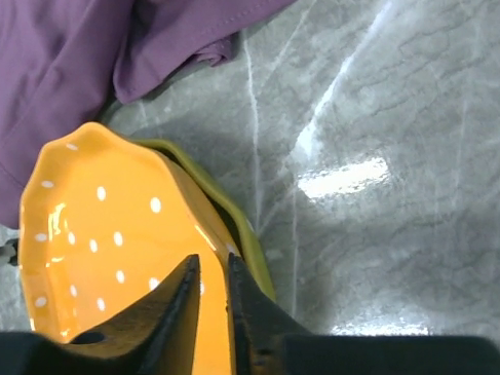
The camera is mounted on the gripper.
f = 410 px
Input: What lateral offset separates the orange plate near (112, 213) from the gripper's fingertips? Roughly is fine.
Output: Left by 57 millimetres.
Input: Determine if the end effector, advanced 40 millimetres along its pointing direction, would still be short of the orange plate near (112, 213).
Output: Yep.
